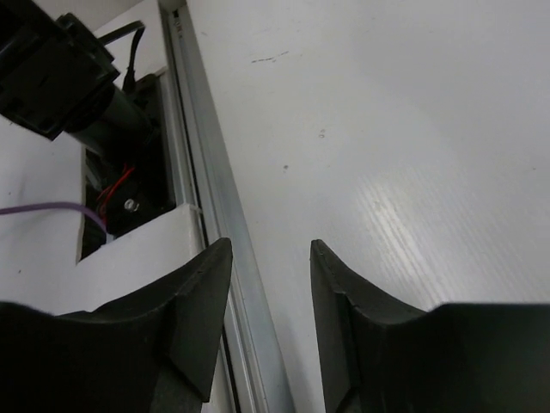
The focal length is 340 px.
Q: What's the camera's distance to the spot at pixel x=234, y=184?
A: 28.5cm
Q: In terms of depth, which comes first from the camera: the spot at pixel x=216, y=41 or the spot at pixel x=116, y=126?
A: the spot at pixel x=116, y=126
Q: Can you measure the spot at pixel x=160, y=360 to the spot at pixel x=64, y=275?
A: 30.0cm
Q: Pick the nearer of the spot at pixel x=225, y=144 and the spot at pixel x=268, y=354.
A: the spot at pixel x=268, y=354
